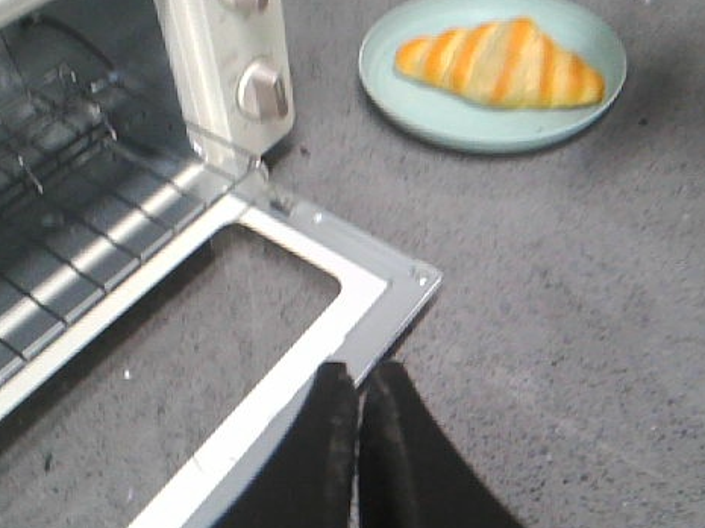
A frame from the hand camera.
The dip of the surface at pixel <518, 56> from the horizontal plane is 32 deg.
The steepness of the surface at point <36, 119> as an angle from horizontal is 15 deg.
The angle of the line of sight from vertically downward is 41 deg.
